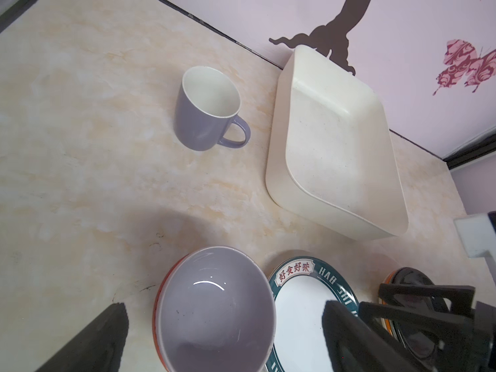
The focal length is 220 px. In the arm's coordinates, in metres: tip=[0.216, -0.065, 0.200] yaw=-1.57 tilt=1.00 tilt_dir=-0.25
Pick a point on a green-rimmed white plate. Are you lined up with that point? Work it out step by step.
Green-rimmed white plate: at (304, 280)
Spot straight below the gripper: (160, 319)
Offset right in the image ≈ 0.207 m
Offset up in the image ≈ 0.044 m
Image right, in the arm's axes = (cos(yaw), sin(yaw)) = (cos(-1.57), sin(-1.57)) = (0.001, -1.000)
Image up, in the arm's axes = (-sin(yaw), cos(yaw)) = (1.000, 0.001)
Move = offset right × image right + offset up × image up = 0.207 × (0.001, -1.000) + 0.044 × (1.000, 0.001) = (0.044, -0.207) m
Target = tip + move = (0.216, -0.065) + (0.044, -0.207) = (0.260, -0.272) m
Distance to move = √(0.044² + (-0.207)²) = 0.212 m
Lined up (within 0.02 m)? 0.212 ≥ 0.02, so no
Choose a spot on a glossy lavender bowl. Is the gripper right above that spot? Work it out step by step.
Glossy lavender bowl: at (214, 310)
Spot straight below the gripper: (160, 319)
Offset right in the image ≈ 0.062 m
Offset up in the image ≈ 0.008 m
Image right, in the arm's axes = (cos(yaw), sin(yaw)) = (cos(-1.57), sin(-1.57)) = (0.001, -1.000)
Image up, in the arm's axes = (-sin(yaw), cos(yaw)) = (1.000, 0.001)
Move = offset right × image right + offset up × image up = 0.062 × (0.001, -1.000) + 0.008 × (1.000, 0.001) = (0.008, -0.062) m
Target = tip + move = (0.216, -0.065) + (0.008, -0.062) = (0.224, -0.127) m
Distance to move = √(0.008² + (-0.062)²) = 0.063 m
Lined up (within 0.02 m)? 0.063 ≥ 0.02, so no
